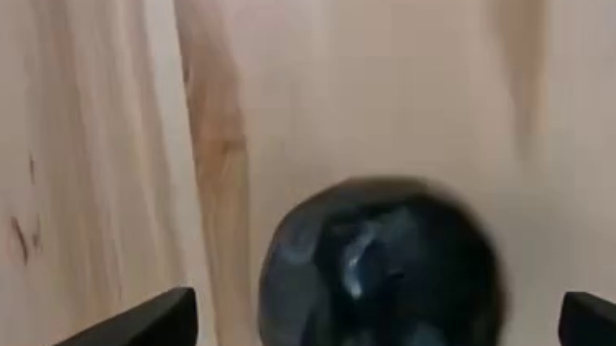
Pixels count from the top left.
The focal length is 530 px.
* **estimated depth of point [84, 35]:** 6.5 inches
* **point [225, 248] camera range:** 6.6 inches
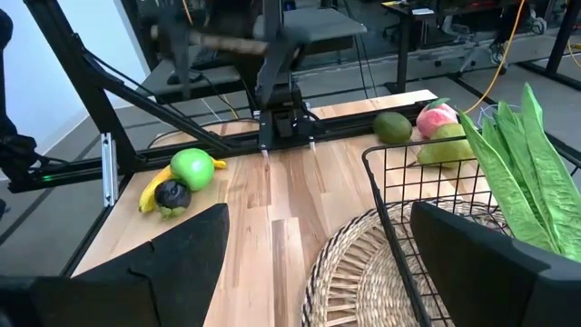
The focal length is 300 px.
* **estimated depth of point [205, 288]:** 3.3 inches
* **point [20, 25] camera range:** 97.3 inches
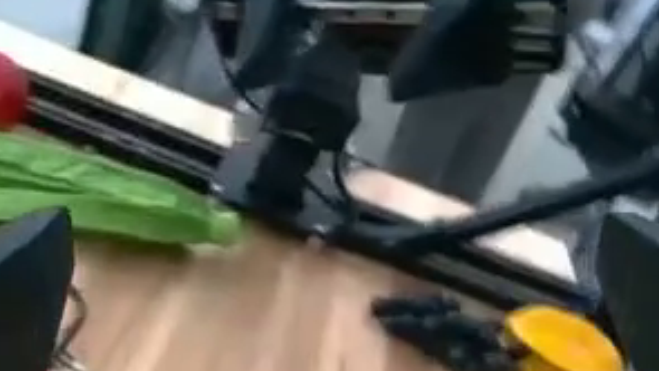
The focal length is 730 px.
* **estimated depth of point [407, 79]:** 14.0 inches
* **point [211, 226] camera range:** 25.1 inches
